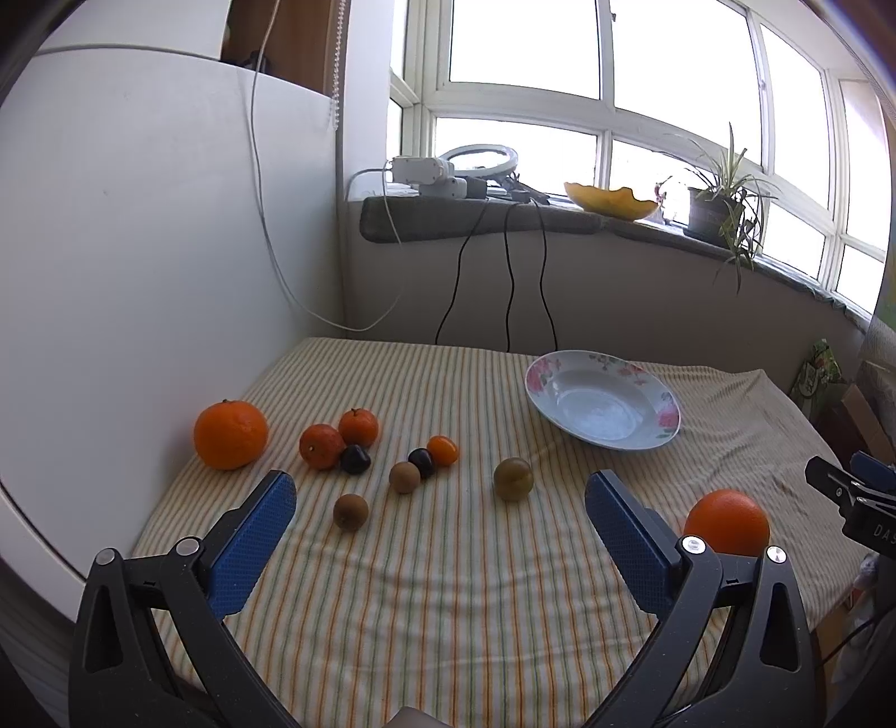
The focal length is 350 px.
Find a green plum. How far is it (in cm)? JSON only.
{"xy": [513, 479], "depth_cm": 24.6}
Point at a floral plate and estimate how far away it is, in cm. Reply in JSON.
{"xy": [602, 404], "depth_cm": 35.8}
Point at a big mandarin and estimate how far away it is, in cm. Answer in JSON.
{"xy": [230, 434], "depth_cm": 24.7}
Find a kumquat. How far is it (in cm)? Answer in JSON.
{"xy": [443, 450], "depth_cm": 28.7}
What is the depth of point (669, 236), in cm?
49.4
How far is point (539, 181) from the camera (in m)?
1.141
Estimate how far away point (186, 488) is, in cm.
23.6
